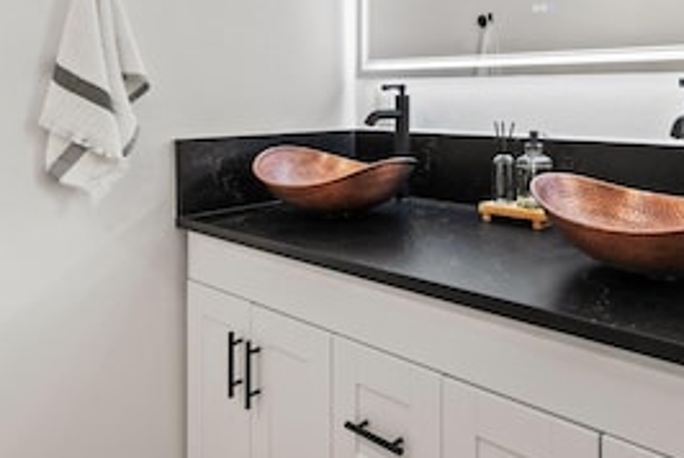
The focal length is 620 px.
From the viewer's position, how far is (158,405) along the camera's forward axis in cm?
185

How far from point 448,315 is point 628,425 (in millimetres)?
336

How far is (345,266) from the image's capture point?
1.22 m

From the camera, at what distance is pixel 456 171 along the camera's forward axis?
170 centimetres

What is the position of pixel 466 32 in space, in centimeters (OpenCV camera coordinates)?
(35, -55, 168)

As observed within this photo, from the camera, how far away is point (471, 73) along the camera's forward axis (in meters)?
1.68

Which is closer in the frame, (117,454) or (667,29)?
(667,29)

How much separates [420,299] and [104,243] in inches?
34.9

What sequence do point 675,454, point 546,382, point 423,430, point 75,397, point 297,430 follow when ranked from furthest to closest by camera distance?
1. point 75,397
2. point 297,430
3. point 423,430
4. point 546,382
5. point 675,454

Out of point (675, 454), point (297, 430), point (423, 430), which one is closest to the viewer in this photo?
point (675, 454)

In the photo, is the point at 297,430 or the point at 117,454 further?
the point at 117,454

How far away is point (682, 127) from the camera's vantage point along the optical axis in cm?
104

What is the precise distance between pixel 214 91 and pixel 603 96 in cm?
102

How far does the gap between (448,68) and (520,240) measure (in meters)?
0.67

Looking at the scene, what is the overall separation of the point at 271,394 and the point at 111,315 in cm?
46

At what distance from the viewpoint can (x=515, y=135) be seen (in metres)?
1.57

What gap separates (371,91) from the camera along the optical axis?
78.9 inches

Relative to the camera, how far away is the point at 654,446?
78 centimetres

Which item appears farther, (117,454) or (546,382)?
(117,454)

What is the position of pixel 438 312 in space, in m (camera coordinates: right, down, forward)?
(0.17, 0.13, 1.07)

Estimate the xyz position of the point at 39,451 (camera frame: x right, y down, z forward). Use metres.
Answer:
(-0.59, 0.44, 1.70)

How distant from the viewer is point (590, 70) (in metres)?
1.38

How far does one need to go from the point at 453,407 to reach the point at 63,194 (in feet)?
3.36
